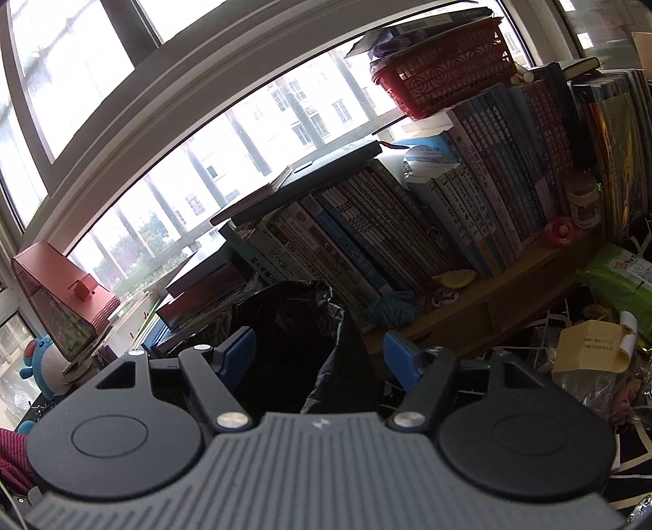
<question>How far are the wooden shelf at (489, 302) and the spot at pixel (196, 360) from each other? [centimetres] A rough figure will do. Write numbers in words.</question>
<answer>Thirty-nine centimetres.</answer>
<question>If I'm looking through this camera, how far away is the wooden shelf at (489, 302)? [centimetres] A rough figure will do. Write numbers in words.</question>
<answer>Thirty-six centimetres.</answer>
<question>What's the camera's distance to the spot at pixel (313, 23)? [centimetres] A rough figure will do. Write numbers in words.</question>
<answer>Thirty-eight centimetres.</answer>
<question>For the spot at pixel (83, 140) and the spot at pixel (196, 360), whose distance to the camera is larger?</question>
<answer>The spot at pixel (83, 140).</answer>
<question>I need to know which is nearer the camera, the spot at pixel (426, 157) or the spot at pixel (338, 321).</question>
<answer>The spot at pixel (338, 321).</answer>
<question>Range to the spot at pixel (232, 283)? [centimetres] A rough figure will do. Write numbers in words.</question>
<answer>Forty centimetres.</answer>
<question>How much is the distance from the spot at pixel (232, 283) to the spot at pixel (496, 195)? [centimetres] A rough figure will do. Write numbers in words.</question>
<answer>Thirty-seven centimetres.</answer>
